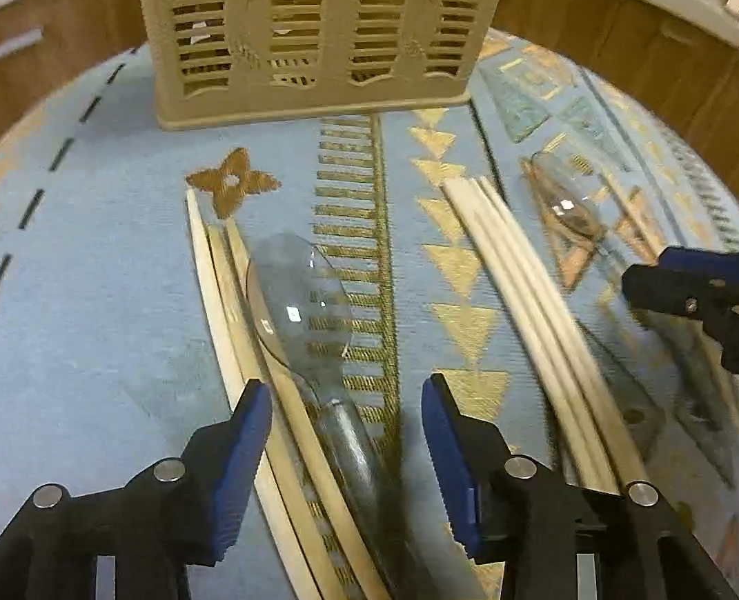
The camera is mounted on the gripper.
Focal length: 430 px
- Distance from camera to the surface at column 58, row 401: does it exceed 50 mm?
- Yes
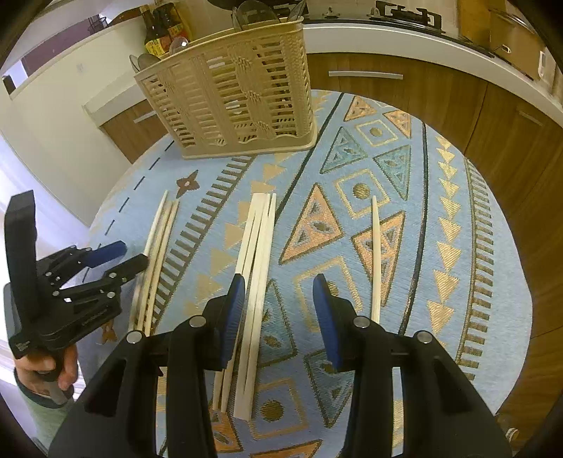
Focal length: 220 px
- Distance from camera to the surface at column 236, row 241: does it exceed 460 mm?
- No
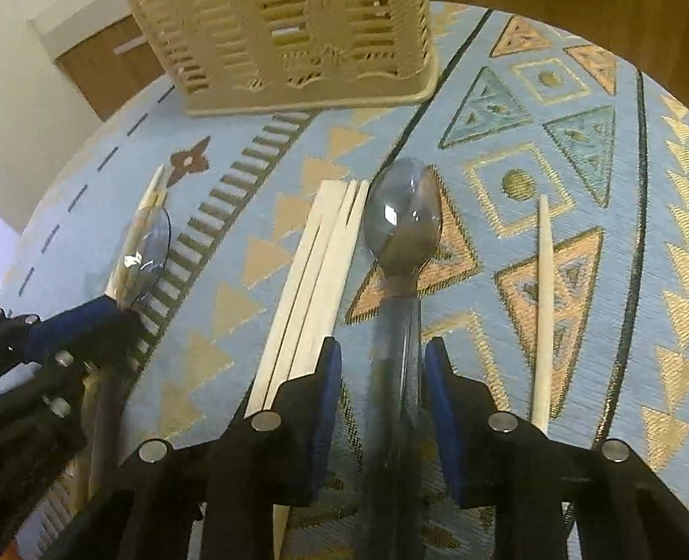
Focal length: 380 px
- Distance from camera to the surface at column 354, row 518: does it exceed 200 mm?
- No
